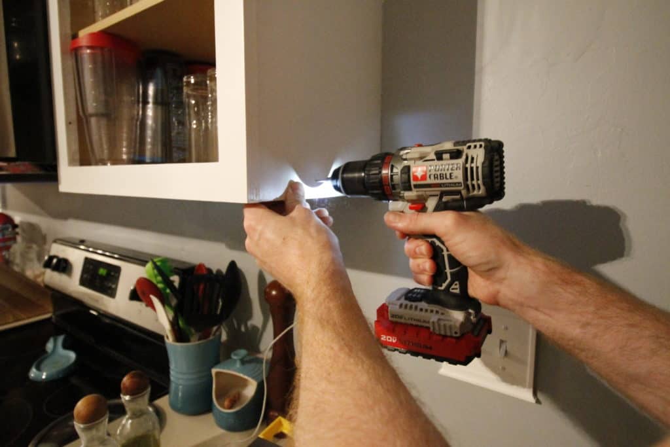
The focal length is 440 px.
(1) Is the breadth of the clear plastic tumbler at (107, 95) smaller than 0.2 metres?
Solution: Yep.
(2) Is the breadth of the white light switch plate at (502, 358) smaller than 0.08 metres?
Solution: Nope.
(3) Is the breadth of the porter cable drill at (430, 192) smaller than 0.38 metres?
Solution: Yep.
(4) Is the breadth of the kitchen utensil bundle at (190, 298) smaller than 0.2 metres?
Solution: Yep.
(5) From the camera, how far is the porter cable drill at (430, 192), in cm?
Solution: 47.2 centimetres.
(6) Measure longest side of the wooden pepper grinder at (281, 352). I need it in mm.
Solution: 211 millimetres.
